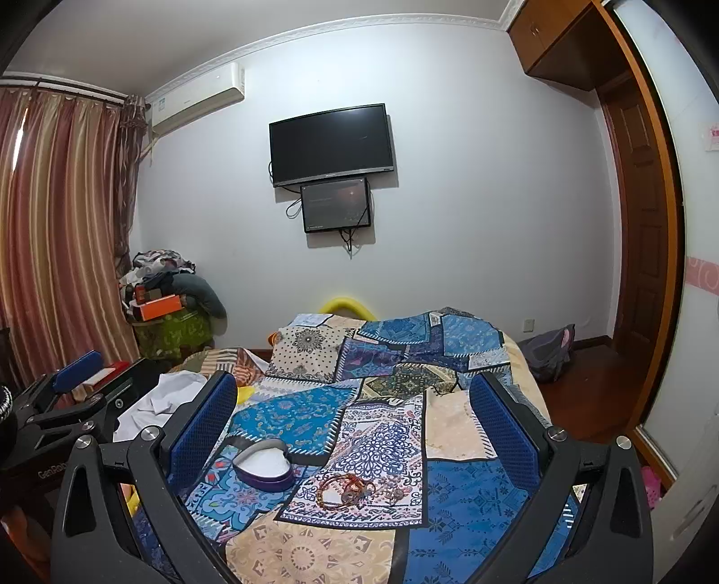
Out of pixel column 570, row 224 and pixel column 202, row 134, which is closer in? Pixel column 570, row 224.
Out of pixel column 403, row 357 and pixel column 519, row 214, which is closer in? Pixel column 403, row 357.
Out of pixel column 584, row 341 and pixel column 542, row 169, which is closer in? Pixel column 542, row 169.
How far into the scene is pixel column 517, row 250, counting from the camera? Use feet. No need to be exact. 5 ft.
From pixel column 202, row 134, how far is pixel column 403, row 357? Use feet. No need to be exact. 7 ft.
